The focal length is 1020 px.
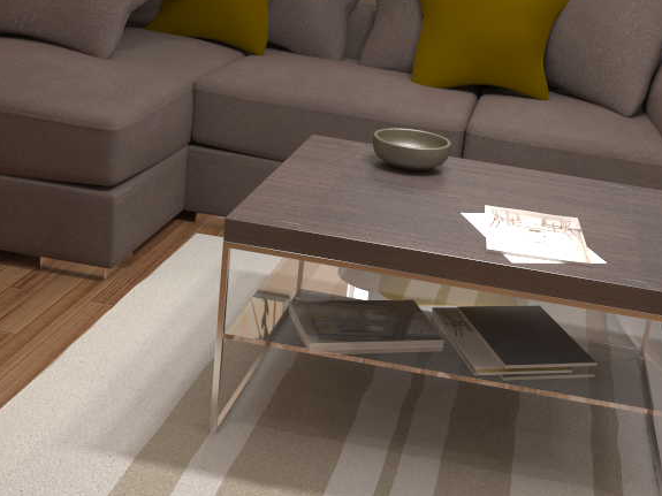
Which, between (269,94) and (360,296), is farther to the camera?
(269,94)

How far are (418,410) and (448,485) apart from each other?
1.15ft

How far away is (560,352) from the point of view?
8.06 ft

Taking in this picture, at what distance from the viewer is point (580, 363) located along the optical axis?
7.91 ft

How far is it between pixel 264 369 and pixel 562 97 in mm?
1929

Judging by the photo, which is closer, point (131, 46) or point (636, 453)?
point (636, 453)

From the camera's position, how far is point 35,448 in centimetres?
239

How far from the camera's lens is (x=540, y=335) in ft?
8.34

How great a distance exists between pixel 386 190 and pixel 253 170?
1205 mm

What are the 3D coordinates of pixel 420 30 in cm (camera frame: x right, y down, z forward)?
(37, -90, 419)

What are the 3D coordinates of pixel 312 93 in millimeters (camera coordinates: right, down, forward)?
(-65, -553, 3667)

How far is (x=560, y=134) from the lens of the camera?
352 cm

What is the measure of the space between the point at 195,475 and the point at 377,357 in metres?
0.49

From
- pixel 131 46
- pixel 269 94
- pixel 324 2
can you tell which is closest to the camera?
pixel 269 94

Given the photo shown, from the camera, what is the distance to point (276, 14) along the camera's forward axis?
14.5ft

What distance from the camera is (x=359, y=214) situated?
7.99ft

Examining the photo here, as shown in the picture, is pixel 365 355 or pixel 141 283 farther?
pixel 141 283

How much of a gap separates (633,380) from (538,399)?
1.51 ft

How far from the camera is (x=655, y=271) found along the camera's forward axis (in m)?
2.28

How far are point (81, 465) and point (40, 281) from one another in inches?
42.2

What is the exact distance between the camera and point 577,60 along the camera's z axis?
3970 millimetres

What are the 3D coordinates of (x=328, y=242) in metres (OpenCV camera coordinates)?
(0.00, -0.01, 2.28)

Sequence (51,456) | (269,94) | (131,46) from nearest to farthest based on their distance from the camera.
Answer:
(51,456)
(269,94)
(131,46)
